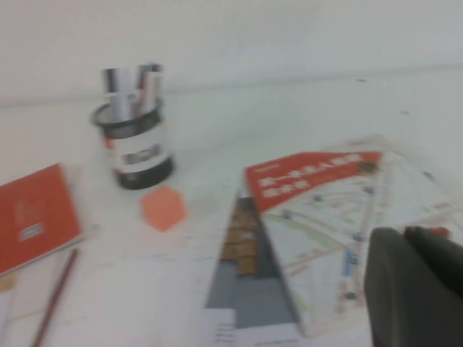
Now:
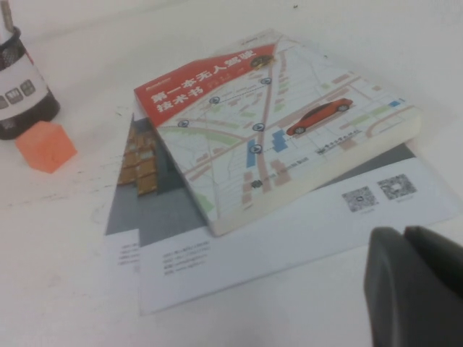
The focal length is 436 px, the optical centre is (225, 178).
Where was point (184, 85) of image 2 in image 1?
[291, 175]
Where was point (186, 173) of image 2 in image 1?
[285, 267]
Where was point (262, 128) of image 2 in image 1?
[361, 238]
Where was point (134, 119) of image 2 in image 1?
[239, 196]
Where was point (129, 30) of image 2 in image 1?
[243, 103]
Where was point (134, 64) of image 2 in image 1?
[244, 139]
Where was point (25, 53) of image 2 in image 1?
[161, 121]
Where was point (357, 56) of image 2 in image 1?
[461, 179]
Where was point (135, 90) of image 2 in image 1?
[245, 168]
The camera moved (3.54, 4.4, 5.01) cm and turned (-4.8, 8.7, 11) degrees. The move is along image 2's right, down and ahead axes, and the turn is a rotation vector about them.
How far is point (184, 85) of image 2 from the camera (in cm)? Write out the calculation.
Match in image 1: (291, 175)
Lens distortion: small
Corrected for the turn = (291, 175) rotated by (4.8, -8.7, -11) degrees = (220, 133)
Shift in y = 133 - 85 = 48 px
Pixels from centre = 133 - 178 = -45 px
Depth = (focal length · move down - pixels from centre · move ahead) / shift = (436 · 4.4 - (-45) · 5.01) / 48 = (1918.4 - (-225.45)) / 48 = 2143.85 / 48 = 44.7 cm
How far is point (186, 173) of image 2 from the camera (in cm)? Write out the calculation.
Match in image 1: (285, 267)
Lens distortion: small
Corrected for the turn = (285, 267) rotated by (4.8, -8.7, -11) degrees = (230, 222)
Shift in y = 222 - 173 = 49 px
Pixels from centre = 222 - 178 = 44 px
Depth = (focal length · move down - pixels from centre · move ahead) / shift = (436 · 4.4 - 44 · 5.01) / 49 = (1918.4 - 220.44) / 49 = 1697.96 / 49 = 34.7 cm
